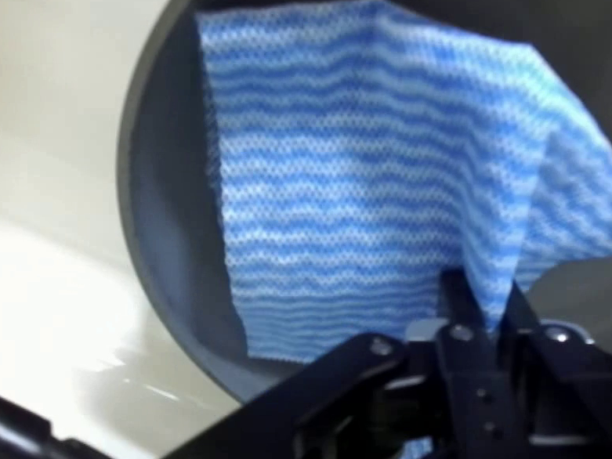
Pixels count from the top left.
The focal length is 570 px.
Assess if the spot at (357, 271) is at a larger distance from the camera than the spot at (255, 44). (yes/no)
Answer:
Yes.
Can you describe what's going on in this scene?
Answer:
A black robotic gripper is holding a blue and white striped cloth over a dark, round-edged pan or bowl. The cloth is spread across the dark surface, as if it might be used for wiping. A pale, glossy surface is visible on the left.
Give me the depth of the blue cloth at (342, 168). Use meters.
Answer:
0.170
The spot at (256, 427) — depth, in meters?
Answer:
0.095
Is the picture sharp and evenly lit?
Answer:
No, it is rather soft and blurry, with a bright, washed-out area at the left.
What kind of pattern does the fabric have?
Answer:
Wavy blue and white stripes
